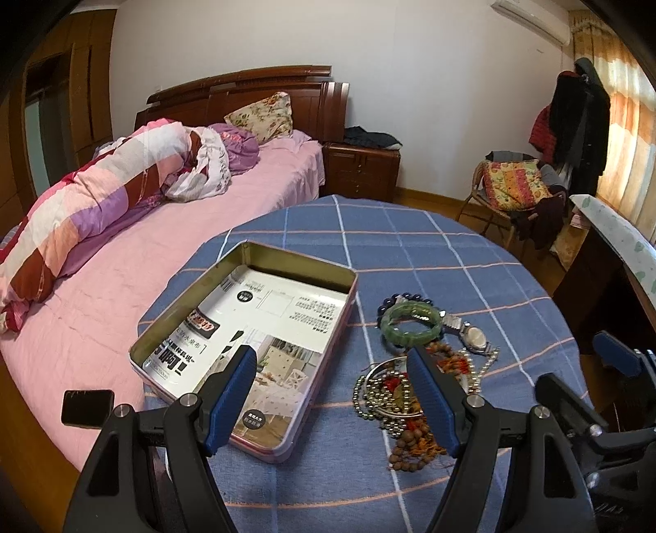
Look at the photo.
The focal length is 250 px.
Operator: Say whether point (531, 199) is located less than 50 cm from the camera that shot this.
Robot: Nope.
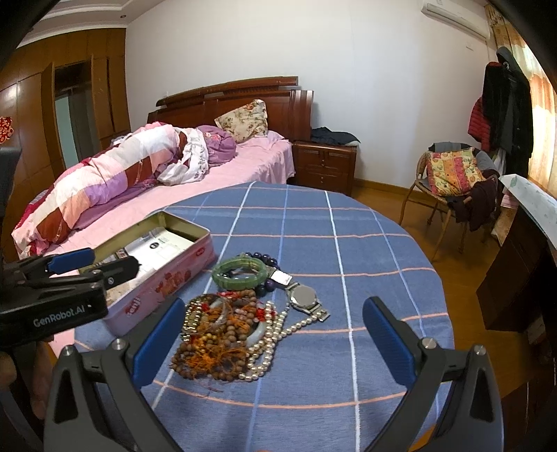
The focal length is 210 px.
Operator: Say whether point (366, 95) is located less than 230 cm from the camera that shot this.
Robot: Yep.
